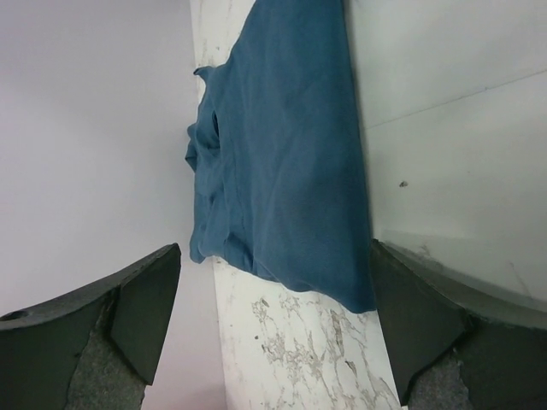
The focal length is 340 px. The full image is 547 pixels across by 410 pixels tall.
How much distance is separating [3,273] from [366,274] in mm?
520

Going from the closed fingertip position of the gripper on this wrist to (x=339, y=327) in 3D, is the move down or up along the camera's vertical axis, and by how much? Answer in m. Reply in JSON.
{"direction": "down", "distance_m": 0.053}

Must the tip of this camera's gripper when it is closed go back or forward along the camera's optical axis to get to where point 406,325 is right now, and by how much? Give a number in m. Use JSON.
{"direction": "back", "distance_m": 0.043}

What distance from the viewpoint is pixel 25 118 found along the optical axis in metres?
0.46

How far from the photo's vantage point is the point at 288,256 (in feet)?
0.61

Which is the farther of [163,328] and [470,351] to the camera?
[163,328]

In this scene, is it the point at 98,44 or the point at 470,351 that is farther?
the point at 98,44

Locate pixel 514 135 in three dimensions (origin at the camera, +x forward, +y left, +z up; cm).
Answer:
(9.5, -6.8, 2.0)

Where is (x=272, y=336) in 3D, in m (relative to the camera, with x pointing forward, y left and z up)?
(0.319, 0.006, -0.125)

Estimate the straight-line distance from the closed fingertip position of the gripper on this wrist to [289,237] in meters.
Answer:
0.04

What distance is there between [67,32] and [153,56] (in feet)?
0.39

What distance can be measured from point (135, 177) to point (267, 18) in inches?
15.95

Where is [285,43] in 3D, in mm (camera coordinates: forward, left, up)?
(179, -4, 87)

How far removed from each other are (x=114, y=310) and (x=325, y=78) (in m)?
0.13

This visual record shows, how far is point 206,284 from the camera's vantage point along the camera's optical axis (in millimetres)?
577

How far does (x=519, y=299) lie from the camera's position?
98mm

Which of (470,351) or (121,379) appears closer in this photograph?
(470,351)

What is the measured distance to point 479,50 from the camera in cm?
10.2

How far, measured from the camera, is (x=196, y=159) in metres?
0.55

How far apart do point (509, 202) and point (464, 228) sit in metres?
0.02

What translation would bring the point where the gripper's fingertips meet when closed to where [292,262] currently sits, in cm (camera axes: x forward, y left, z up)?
(3.4, -0.9, -1.2)

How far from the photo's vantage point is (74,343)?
0.07 m

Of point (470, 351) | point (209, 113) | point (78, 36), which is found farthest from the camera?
point (78, 36)

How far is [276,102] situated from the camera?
196mm

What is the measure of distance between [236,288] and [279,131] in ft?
0.94

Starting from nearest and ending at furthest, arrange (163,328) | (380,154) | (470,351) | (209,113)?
(470,351) → (163,328) → (380,154) → (209,113)

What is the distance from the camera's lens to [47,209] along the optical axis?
0.48 metres
